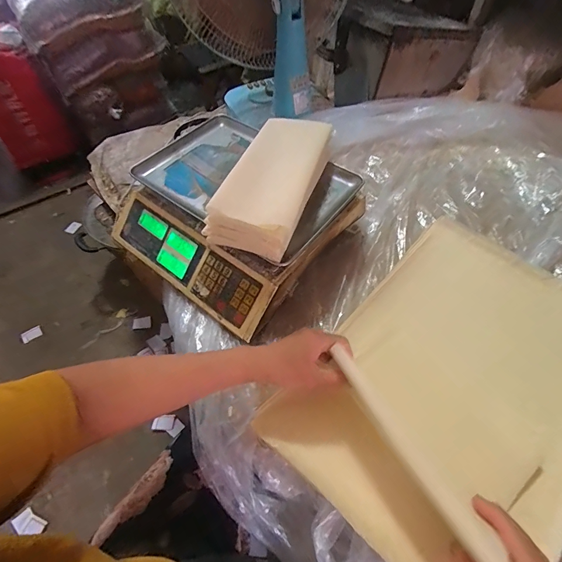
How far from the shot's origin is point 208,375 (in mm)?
382

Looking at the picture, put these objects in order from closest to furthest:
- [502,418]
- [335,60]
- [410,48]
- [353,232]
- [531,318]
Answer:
[502,418]
[531,318]
[353,232]
[410,48]
[335,60]

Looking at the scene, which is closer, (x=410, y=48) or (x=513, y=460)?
(x=513, y=460)

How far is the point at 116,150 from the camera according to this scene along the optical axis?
31.21 inches

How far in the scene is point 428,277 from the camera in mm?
541

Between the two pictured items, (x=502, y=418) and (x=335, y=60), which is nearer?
(x=502, y=418)

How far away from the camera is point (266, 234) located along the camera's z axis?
0.437 m

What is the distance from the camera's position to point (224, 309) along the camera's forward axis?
506 mm

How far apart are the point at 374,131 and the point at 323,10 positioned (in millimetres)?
312

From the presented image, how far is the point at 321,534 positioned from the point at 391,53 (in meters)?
0.860

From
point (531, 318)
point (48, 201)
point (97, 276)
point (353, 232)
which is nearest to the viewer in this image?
point (531, 318)

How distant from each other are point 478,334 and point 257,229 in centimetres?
35.7

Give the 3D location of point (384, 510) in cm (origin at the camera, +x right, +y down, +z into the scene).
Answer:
(11.4, 25.3, 36.9)

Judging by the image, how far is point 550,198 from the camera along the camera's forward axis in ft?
2.035

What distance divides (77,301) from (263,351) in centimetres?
100.6

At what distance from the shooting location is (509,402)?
43.7 centimetres

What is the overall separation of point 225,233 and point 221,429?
0.868ft

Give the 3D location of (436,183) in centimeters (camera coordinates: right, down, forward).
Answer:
(32.2, -20.2, 69.4)

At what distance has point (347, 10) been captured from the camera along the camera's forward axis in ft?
2.540

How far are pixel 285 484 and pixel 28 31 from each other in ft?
4.798

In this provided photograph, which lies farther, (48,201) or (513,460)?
(48,201)

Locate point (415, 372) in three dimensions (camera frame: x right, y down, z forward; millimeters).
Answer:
(189, 129, 472)

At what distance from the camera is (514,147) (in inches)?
28.26
